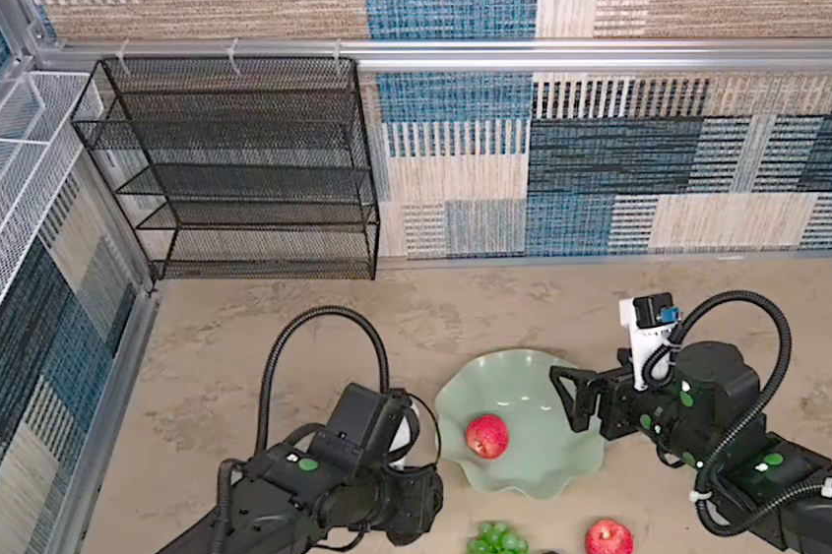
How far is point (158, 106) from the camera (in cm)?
104.2
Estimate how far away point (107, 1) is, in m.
0.915
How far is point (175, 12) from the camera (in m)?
0.926
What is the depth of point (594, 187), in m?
1.171
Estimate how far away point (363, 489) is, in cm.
65.2
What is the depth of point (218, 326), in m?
1.159
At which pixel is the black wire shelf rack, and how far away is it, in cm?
(226, 168), 112.9 cm
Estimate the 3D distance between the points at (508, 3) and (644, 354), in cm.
49.7
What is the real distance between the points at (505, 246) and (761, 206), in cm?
42.0
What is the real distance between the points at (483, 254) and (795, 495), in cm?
76.3
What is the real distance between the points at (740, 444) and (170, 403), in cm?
78.3
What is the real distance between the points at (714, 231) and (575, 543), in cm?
60.4
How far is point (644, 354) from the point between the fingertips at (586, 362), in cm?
11.4
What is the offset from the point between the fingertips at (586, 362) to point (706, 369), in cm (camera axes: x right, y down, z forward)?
7.3, -0.1, -19.8
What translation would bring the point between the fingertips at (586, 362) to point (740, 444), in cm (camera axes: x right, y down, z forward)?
10.6, 6.4, -18.8
